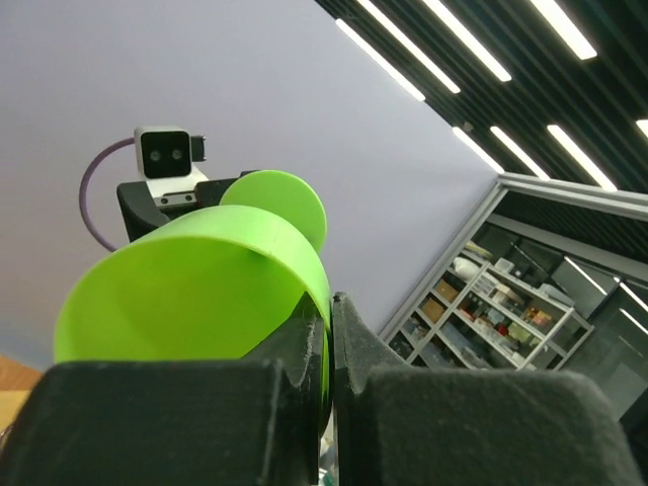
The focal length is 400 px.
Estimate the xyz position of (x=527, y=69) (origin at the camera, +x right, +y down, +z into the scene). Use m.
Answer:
(1.299, -1.170, 2.584)

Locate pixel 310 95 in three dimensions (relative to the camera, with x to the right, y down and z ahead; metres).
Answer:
(-0.041, -0.309, 0.807)

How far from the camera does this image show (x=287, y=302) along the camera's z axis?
17.3cm

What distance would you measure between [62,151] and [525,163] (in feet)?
13.024

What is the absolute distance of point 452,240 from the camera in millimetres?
959

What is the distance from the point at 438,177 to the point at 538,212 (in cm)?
473.9

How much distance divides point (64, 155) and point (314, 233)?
72.5cm

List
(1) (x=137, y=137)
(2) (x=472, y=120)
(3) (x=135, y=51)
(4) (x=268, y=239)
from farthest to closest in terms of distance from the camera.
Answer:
(2) (x=472, y=120) → (3) (x=135, y=51) → (1) (x=137, y=137) → (4) (x=268, y=239)

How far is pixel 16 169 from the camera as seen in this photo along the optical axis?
74.6 centimetres

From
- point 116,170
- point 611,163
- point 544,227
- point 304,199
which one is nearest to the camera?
point 304,199

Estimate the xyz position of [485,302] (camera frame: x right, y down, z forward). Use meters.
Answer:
(1.970, 0.706, 5.007)

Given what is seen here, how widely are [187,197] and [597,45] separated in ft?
8.092

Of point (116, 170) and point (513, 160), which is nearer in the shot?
point (116, 170)

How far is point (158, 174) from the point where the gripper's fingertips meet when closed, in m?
0.248

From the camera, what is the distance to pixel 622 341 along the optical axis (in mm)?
3854

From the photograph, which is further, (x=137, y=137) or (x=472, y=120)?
(x=472, y=120)

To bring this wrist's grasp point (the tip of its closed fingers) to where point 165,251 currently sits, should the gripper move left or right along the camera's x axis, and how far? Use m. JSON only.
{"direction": "left", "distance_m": 0.061}

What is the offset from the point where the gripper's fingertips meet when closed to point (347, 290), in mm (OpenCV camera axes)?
(43, 85, 799)

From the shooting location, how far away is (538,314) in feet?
14.306

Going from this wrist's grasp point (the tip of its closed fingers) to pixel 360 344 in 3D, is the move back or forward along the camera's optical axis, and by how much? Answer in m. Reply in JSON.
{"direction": "back", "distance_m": 0.058}

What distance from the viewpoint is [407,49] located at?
3.410m

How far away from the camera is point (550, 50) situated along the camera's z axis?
90.08 inches

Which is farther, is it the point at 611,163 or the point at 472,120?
the point at 472,120

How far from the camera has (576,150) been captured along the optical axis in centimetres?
303.0

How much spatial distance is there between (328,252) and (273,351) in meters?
0.826

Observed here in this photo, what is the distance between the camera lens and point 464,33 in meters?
2.674

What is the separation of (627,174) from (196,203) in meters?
3.449
